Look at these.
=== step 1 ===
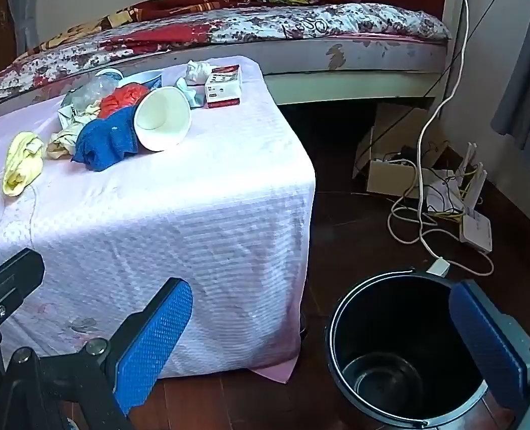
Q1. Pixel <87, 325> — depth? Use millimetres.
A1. 370 mm

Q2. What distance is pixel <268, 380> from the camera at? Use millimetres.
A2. 545 mm

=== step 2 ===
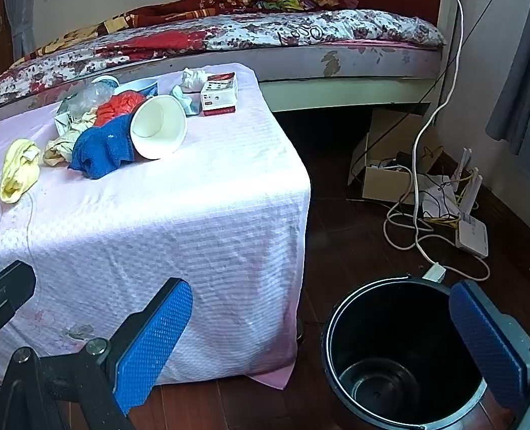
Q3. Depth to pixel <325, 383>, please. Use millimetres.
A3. 535 mm

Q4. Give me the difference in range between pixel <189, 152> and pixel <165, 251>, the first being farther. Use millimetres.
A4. 46 mm

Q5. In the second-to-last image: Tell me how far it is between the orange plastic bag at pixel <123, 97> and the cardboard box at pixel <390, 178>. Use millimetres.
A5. 772 mm

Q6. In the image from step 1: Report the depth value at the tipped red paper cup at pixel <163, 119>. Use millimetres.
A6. 330 mm

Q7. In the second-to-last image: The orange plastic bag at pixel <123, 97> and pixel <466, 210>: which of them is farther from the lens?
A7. Pixel <466, 210>

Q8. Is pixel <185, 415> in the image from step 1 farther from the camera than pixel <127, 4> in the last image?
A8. No

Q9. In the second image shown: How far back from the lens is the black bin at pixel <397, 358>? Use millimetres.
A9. 528 mm

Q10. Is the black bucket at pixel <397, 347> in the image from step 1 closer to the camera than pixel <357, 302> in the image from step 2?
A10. No

